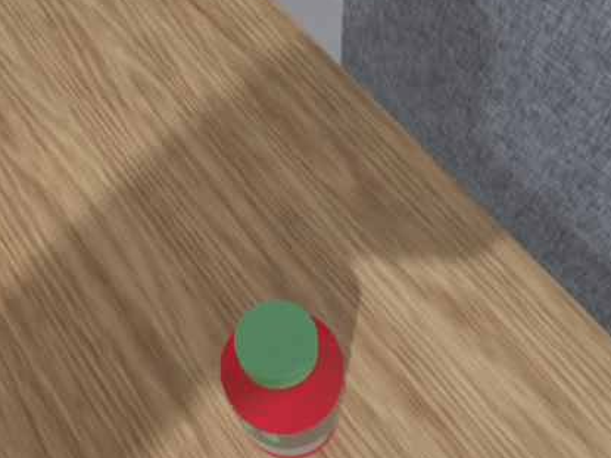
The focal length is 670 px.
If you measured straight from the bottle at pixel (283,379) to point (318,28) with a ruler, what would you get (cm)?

149.7 centimeters

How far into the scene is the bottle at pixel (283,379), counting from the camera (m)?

0.232 meters

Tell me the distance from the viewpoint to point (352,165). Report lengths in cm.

41.1 centimeters

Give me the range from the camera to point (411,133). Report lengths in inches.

47.3 inches

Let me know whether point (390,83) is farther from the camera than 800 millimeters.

yes

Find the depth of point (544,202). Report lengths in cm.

98.9 centimeters

